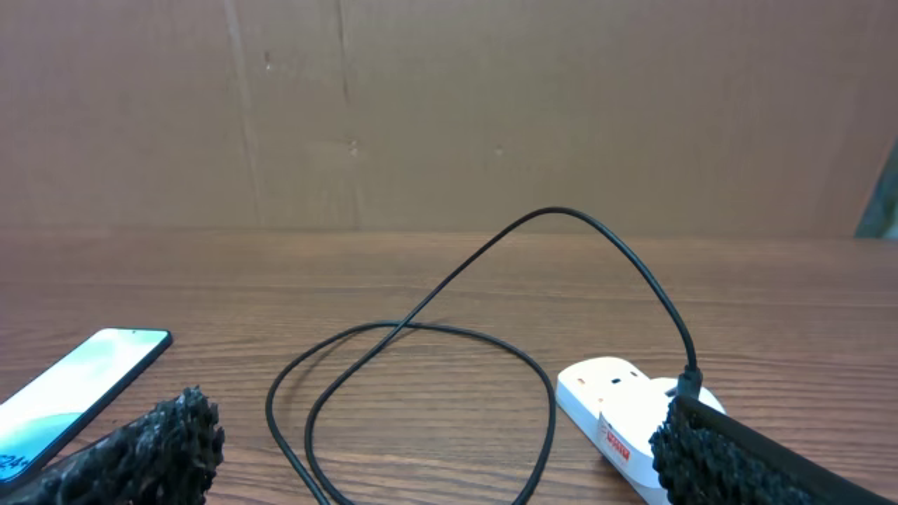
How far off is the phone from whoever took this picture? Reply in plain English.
Its depth is about 13.4 inches.
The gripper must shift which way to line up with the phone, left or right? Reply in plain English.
Left, that's it.
